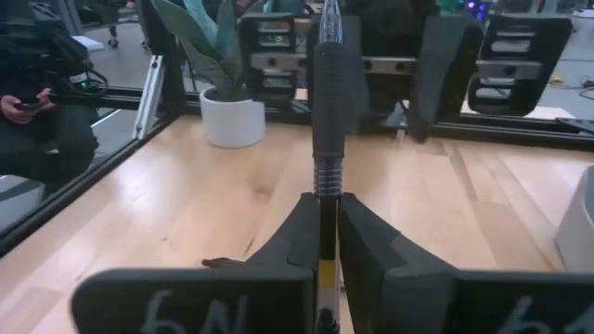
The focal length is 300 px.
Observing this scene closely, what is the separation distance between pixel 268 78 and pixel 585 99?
3.808m

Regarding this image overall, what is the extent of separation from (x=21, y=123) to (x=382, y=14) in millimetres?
1433

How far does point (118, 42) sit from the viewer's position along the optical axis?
4.054m

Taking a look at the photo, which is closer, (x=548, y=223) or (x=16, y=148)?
(x=548, y=223)

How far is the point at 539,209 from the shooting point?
1.160 ft

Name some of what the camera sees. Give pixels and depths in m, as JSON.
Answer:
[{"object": "dark pen", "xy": [325, 139], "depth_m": 0.094}]

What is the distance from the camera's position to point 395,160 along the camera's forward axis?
446 mm

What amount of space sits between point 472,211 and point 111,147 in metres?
0.510

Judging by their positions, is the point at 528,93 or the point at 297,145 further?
the point at 297,145

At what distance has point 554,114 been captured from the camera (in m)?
0.557

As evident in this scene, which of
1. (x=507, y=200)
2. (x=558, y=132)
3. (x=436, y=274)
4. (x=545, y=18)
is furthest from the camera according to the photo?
(x=558, y=132)

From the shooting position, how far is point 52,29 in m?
0.567

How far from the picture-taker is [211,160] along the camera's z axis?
1.451 feet

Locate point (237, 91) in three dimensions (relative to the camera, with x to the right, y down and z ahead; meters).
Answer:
(-0.089, -0.112, 0.455)

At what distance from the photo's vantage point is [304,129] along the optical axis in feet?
1.733

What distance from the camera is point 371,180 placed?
1.319 ft

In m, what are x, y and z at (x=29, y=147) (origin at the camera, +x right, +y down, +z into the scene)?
(-1.041, -0.072, 1.162)

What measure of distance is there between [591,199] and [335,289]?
35.0cm
